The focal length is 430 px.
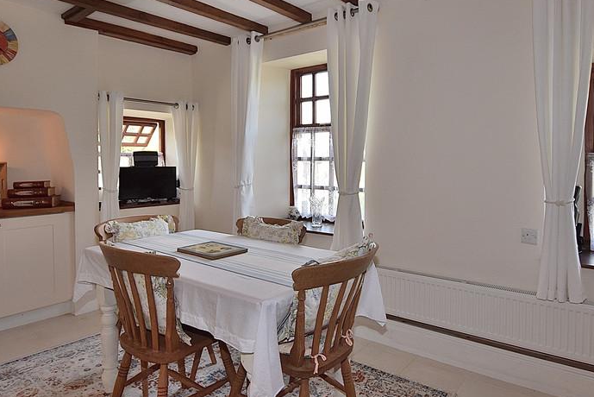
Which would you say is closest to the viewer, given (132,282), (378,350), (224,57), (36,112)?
(132,282)

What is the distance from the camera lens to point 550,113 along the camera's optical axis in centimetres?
251

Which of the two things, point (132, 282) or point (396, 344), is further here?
point (396, 344)

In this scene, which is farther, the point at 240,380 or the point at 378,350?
the point at 378,350

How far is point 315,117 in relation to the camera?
14.6ft

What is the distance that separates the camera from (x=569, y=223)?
2502 millimetres

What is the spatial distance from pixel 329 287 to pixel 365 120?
174 cm

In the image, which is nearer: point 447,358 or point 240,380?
point 240,380

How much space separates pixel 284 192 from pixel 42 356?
99.4 inches

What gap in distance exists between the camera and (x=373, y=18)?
324 centimetres

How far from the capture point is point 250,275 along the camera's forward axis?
219 cm

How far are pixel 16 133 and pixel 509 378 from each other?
4673 millimetres

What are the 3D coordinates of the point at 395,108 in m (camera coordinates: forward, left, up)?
(3.31, -0.78, 0.72)

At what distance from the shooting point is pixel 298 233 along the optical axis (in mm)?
2902

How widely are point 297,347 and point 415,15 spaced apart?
2.53 m

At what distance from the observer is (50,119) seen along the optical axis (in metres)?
4.13

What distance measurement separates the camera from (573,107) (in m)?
2.42

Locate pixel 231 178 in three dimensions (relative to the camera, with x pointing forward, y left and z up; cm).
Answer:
(470, 70, 23)

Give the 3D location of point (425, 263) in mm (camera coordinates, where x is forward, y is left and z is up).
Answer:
(3242, -974, -482)

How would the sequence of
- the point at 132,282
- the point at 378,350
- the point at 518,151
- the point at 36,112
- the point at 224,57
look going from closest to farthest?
the point at 132,282
the point at 518,151
the point at 378,350
the point at 36,112
the point at 224,57

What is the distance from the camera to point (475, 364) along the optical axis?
2.96 metres

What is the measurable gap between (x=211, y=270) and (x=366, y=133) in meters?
1.81

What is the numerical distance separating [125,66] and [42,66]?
88 cm
